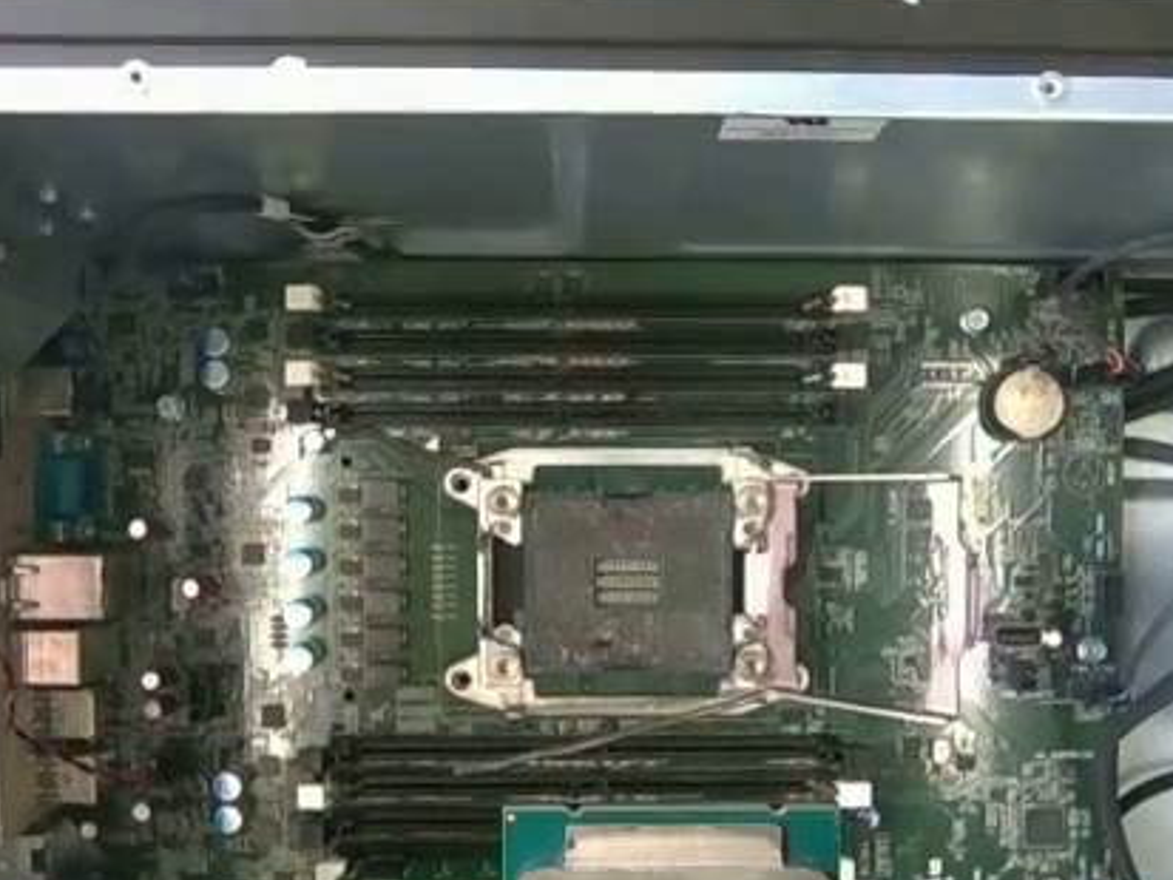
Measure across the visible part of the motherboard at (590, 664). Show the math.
True size ≈ 30.3 cm
Opposite edges: (21, 664), (1111, 664)
Apparent size = 1111 − 21 = 1090 px
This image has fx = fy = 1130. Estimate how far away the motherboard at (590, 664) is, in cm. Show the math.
Distance from the camera = focal length × true size ÷ apparent size = 1130 × 30.3 ÷ 1090 = 31.4 cm
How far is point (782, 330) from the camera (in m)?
0.320
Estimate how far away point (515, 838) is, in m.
0.149
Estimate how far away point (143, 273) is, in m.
0.319
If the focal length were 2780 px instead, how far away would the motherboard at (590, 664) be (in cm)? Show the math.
Distance from the camera = focal length × true size ÷ apparent size = 2780 × 30.3 ÷ 1090 = 77.3 cm
